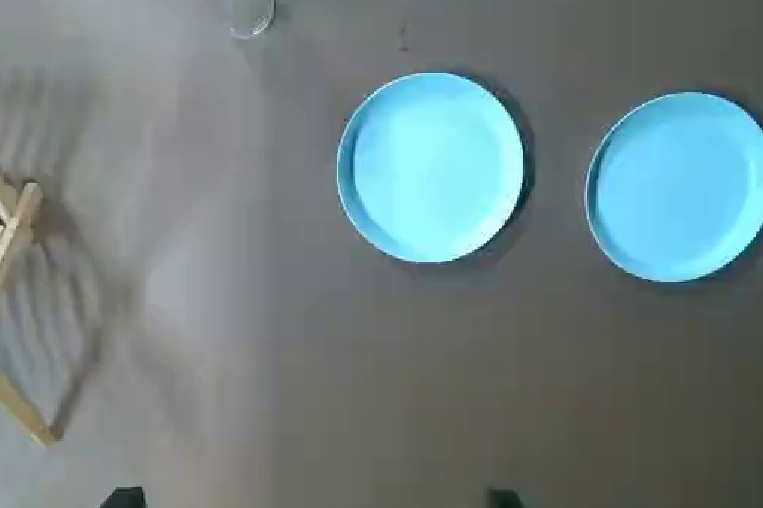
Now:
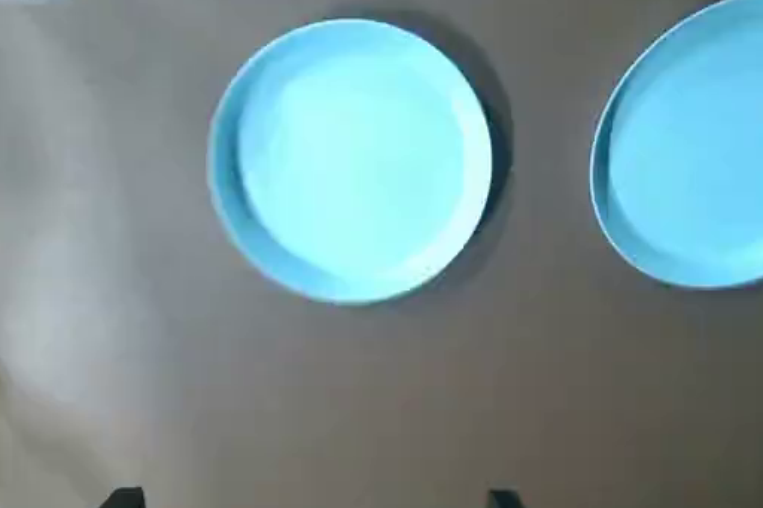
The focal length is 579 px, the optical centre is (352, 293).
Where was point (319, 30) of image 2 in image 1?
[420, 78]
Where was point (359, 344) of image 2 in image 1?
[413, 302]
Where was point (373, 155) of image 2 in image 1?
[443, 163]
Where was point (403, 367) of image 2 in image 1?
[442, 323]
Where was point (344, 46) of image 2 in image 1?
[435, 91]
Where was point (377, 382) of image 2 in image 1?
[422, 333]
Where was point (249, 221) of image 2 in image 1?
[353, 197]
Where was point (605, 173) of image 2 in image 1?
[595, 194]
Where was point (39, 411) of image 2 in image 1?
[156, 331]
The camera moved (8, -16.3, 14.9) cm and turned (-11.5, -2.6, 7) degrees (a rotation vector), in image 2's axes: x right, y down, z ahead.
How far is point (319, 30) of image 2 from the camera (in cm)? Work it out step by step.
Same point in image 1: (420, 78)
Lens distortion: small
Without the rotation = (420, 78) rotated by (11.5, 2.6, -7) degrees = (418, -78)
Disparity in y = -78 − 30 = -108 px
Pixels from centre = -78 − 293 = -371 px
Depth = (focal length × move down − pixels from centre × move ahead) / disparity = (579 × (-16.3) − (-371) × 14.9) / (-108) = (-9437.7 − (-5527.9)) / (-108) = -3909.8 / (-108) = 36.2 cm
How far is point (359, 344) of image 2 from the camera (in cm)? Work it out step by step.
Same point in image 1: (413, 302)
Lens distortion: small
Without the rotation = (413, 302) rotated by (11.5, 2.6, -7) degrees = (435, 175)
Disparity in y = 175 − 344 = -169 px
Pixels from centre = 175 − 293 = -118 px
Depth = (focal length × move down − pixels from centre × move ahead) / disparity = (579 × (-16.3) − (-118) × 14.9) / (-169) = (-9437.7 − (-1758.2)) / (-169) = -7679.5 / (-169) = 45.4 cm
